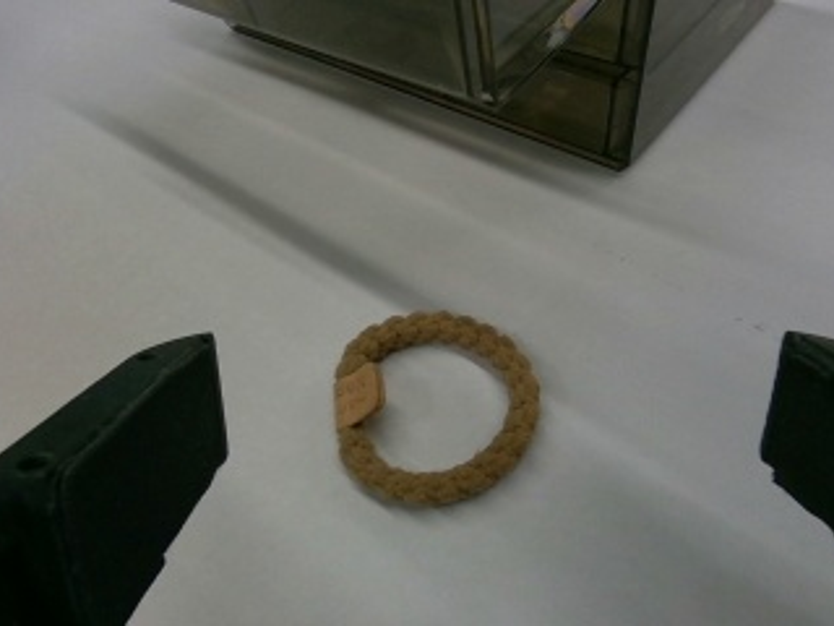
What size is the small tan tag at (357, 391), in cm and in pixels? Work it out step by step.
True size ≈ 1.4 cm
Endpoints: (355, 370), (362, 422)
Apparent size = √((362 - 355)² + (422 - 370)²) = 52 px
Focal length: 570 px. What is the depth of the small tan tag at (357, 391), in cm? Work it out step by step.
Distance from the camera = focal length × true size / apparent size = 570 × 1.4 / 52 = 15.3 cm
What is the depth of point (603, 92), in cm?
17.7
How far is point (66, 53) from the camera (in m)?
0.32
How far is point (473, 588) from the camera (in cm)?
12.5
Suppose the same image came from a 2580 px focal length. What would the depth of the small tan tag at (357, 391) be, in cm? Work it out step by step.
Distance from the camera = focal length × true size / apparent size = 2580 × 1.4 / 52 = 69.5 cm
